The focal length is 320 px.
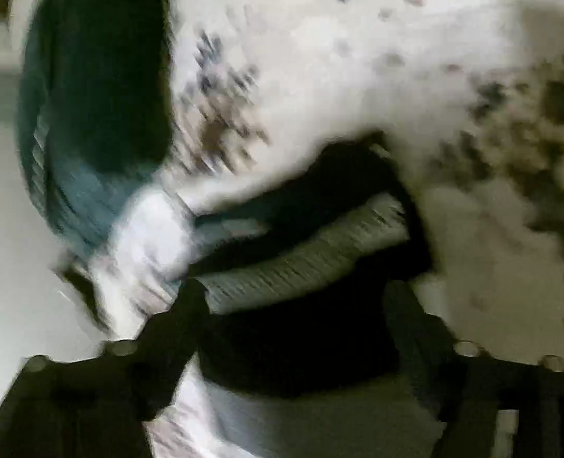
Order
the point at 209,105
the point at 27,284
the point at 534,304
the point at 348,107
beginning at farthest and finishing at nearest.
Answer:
the point at 27,284
the point at 209,105
the point at 348,107
the point at 534,304

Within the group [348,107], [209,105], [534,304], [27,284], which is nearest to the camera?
[534,304]

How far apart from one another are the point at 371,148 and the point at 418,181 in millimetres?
44

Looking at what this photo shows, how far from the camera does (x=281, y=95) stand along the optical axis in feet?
0.87

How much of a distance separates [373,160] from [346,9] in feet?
0.41

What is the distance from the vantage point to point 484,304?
0.17m

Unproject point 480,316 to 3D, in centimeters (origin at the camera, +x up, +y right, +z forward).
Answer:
(-6.1, 13.0, 17.7)

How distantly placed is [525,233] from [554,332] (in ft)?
0.23

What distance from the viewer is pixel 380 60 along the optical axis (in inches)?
7.80

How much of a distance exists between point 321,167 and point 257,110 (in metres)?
0.09

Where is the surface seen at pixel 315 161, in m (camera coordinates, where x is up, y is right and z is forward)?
(0.054, 0.027, 0.252)

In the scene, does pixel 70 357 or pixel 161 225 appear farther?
pixel 70 357

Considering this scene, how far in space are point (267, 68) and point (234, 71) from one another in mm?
50

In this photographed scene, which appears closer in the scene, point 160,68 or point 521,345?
point 521,345

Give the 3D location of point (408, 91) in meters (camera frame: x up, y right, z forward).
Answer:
(0.095, 0.088, 0.195)

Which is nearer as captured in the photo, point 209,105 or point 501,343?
point 501,343

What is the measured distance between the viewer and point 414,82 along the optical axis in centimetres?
19.0

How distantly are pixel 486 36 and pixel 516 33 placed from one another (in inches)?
0.85

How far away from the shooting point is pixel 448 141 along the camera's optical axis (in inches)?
7.27

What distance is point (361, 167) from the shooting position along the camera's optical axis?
22.6cm

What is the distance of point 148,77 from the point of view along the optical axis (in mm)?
373

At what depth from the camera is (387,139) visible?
0.21 metres

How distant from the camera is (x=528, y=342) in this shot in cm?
15.2
